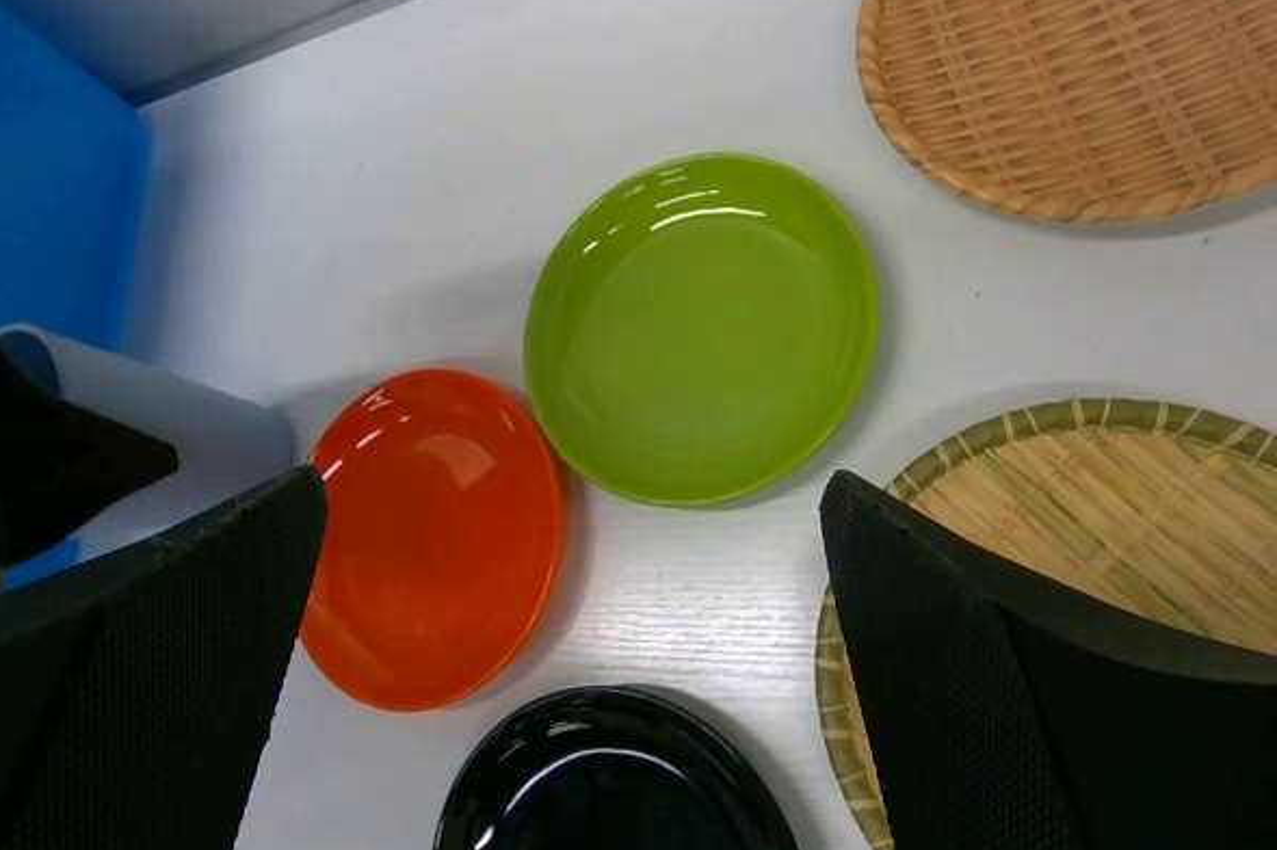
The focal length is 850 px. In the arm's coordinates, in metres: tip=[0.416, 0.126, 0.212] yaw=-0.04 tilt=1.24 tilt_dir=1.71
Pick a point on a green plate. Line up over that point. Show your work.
Green plate: at (702, 323)
Going straight down, the gripper lands at: (823, 585)
Offset right in the picture: about -0.040 m
Offset up in the picture: about 0.108 m
Picture right, in the arm's axes = (cos(yaw), sin(yaw)) = (cos(-0.04), sin(-0.04)) = (0.999, -0.040)
Picture up, in the arm's axes = (-sin(yaw), cos(yaw)) = (0.040, 0.999)
Move = offset right * picture right + offset up * picture up = -0.040 * (0.999, -0.040) + 0.108 * (0.040, 0.999) = (-0.036, 0.109) m
New position = tip + move = (0.416, 0.126) + (-0.036, 0.109) = (0.380, 0.235) m
Length of the move = sqrt((-0.036)^2 + 0.109^2) = 0.115 m
Lined up to begin with (within 0.02 m)? 0.115 >= 0.02, so no
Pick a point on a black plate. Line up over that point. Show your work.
Black plate: at (600, 799)
Going straight down, the gripper lands at: (823, 585)
Offset right in the picture: about -0.087 m
Offset up in the picture: about -0.077 m
Picture right, in the arm's axes = (cos(yaw), sin(yaw)) = (cos(-0.04), sin(-0.04)) = (0.999, -0.040)
Picture up, in the arm's axes = (-sin(yaw), cos(yaw)) = (0.040, 0.999)
Move = offset right * picture right + offset up * picture up = -0.087 * (0.999, -0.040) + (-0.077) * (0.040, 0.999) = (-0.090, -0.073) m
New position = tip + move = (0.416, 0.126) + (-0.090, -0.073) = (0.326, 0.053) m
Length of the move = sqrt((-0.090)^2 + (-0.073)^2) = 0.116 m
Lined up to begin with (within 0.02 m)? 0.116 >= 0.02, so no
